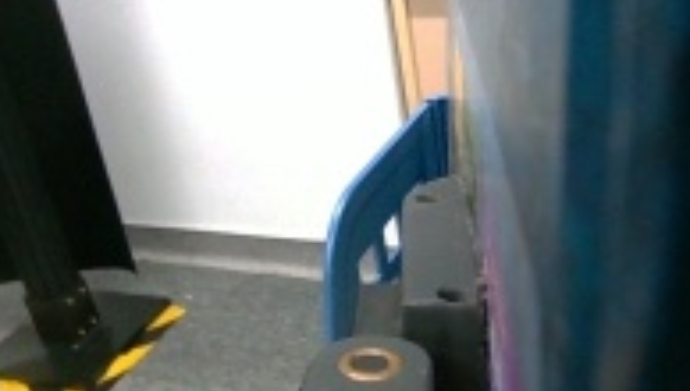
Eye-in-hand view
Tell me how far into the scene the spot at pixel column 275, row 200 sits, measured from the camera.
1.77 m.

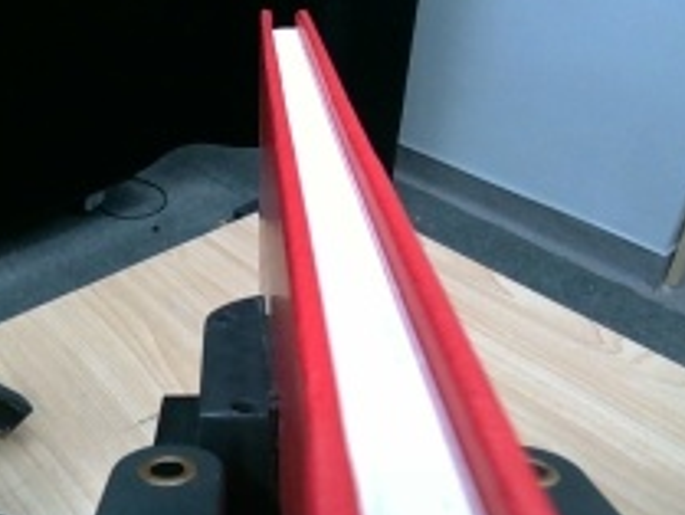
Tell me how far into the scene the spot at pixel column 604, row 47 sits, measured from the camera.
1.51 m.

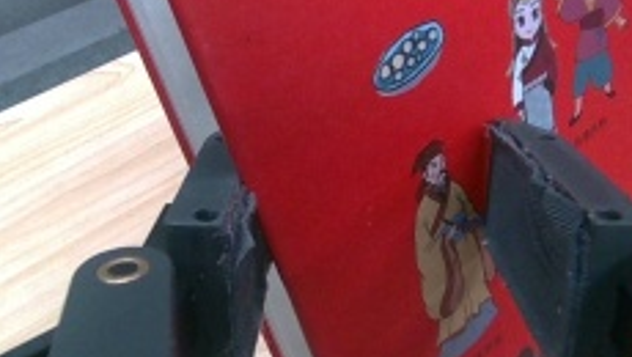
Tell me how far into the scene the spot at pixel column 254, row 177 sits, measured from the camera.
0.08 m.

